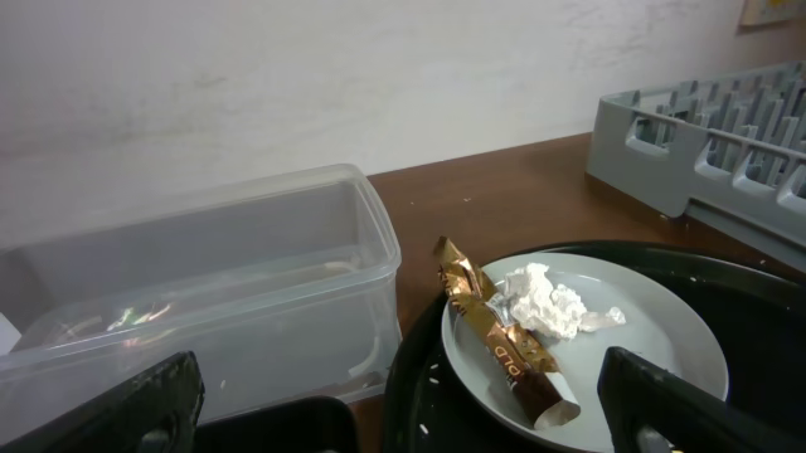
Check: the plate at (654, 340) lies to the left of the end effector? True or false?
False
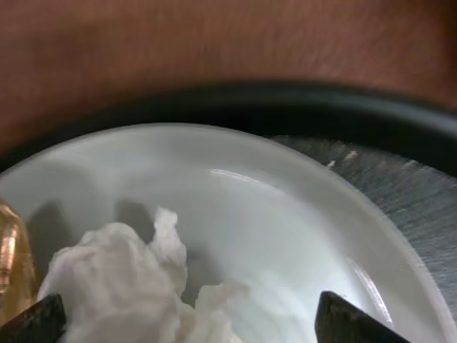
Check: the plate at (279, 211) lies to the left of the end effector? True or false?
False
